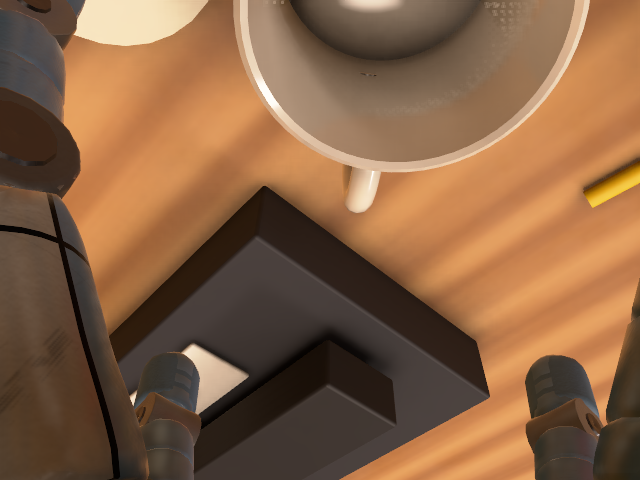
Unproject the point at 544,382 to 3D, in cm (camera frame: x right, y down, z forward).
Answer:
(5.6, 3.6, 14.5)

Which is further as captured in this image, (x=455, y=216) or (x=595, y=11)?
(x=455, y=216)

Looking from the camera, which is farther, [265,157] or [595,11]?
[265,157]

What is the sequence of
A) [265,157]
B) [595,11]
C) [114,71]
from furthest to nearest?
1. [265,157]
2. [114,71]
3. [595,11]

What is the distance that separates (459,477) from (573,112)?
333 mm

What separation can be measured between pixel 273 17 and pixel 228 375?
0.202 meters

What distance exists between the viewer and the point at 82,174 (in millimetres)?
307

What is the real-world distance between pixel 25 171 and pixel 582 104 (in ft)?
0.895

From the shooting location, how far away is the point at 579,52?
0.261 meters

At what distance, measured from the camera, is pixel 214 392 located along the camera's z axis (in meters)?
0.341

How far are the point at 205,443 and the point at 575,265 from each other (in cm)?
24.0

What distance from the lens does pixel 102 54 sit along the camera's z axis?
0.266 metres

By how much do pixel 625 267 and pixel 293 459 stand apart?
220mm

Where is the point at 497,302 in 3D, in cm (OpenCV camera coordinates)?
(11.0, 3.9, 35.9)

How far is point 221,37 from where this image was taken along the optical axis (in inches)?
10.23

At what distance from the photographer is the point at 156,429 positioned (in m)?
0.133

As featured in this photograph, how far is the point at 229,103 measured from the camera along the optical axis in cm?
28.0

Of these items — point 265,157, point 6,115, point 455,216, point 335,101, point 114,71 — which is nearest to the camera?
point 6,115

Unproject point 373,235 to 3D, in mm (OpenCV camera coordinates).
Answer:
(30, -3, 328)

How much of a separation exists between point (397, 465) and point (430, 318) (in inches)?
7.34

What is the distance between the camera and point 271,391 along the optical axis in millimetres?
314

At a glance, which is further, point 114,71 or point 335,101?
point 114,71

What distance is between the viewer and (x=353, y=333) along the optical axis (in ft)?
1.028
